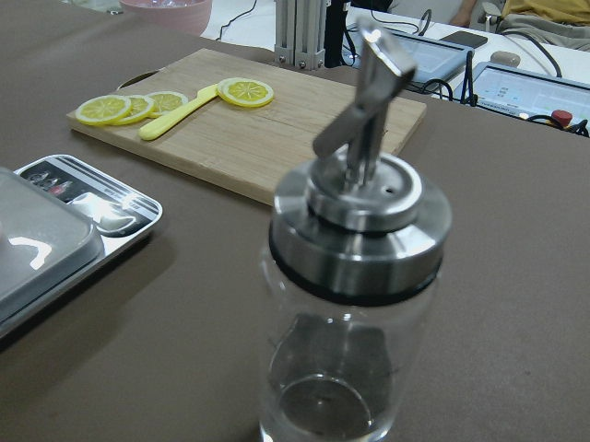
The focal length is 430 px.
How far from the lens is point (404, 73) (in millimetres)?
94

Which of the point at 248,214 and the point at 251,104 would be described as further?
the point at 251,104

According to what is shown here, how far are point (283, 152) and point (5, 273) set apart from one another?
0.245 m

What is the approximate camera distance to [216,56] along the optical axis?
1.933ft

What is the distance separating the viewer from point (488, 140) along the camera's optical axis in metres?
0.472

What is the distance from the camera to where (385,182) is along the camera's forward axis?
11.6 cm

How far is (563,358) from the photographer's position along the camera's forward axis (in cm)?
27.1

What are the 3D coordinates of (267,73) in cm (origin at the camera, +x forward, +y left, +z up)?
(54.9, 3.6, 18.9)

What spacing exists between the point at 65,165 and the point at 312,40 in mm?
351

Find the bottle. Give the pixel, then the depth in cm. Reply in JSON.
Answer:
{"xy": [355, 305], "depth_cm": 11.4}

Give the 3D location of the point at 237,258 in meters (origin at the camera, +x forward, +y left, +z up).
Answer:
(0.327, 0.045, -0.030)

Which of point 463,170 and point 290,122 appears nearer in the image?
point 463,170

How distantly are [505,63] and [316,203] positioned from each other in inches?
37.31

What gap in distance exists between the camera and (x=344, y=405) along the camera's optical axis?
0.144 m

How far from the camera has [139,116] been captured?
440 mm

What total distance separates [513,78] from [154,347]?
798 millimetres

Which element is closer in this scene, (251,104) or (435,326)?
(435,326)

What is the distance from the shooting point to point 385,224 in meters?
0.109
